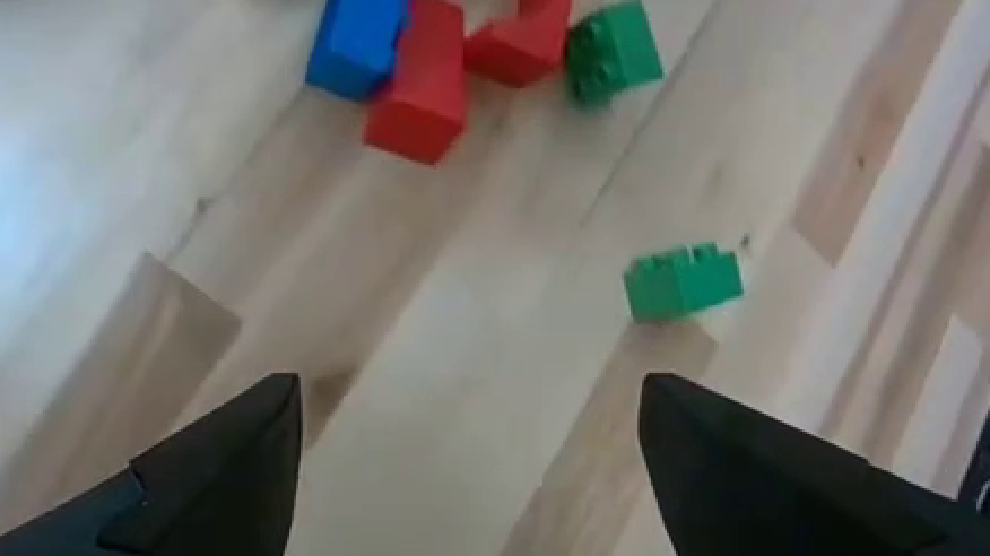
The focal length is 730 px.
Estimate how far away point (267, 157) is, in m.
0.253
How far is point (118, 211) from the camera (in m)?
0.233
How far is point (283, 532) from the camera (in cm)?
9.4
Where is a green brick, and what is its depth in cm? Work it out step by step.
Location: (611, 53)
Edges: (567, 67), (655, 39)
Size in the image = √((655 − 567)² + (67 − 39)²) = 92 px
True size ≈ 3.5 cm
Distance from the camera = focal length × true size / size in the image = 730 × 3.5 / 92 = 27.8 cm
